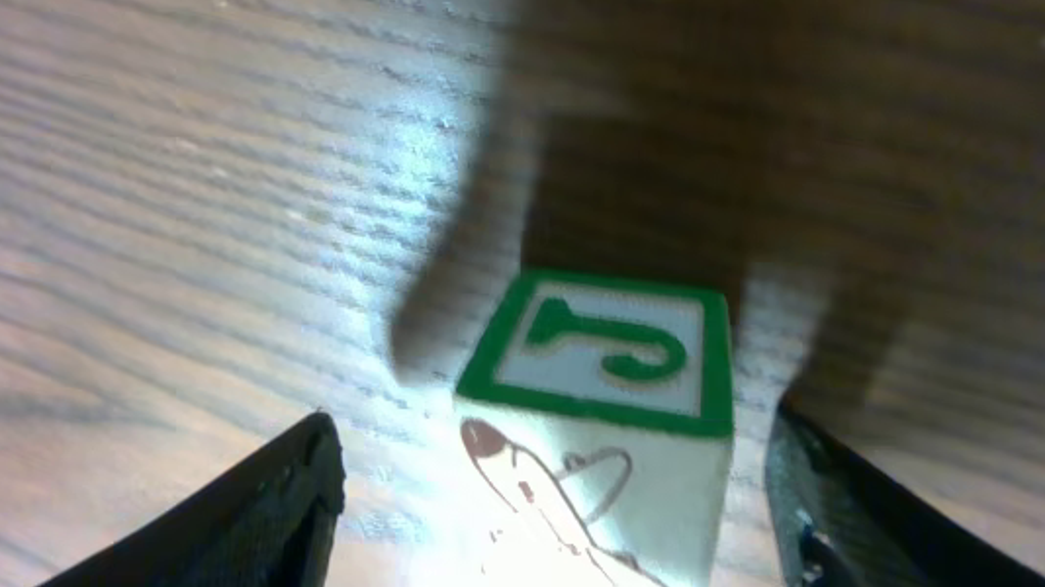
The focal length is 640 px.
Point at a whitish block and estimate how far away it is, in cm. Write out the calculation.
Position in the image: (593, 388)
Edges: (460, 430), (732, 430)
Size in pixels = 732 − 460 = 272 px
Actual size ≈ 2.9 cm
Depth = focal length × actual size / size in pixels = 640 × 2.9 / 272 = 6.8 cm
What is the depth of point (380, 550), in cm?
12.6
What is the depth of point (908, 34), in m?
0.07
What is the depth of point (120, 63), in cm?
9.1
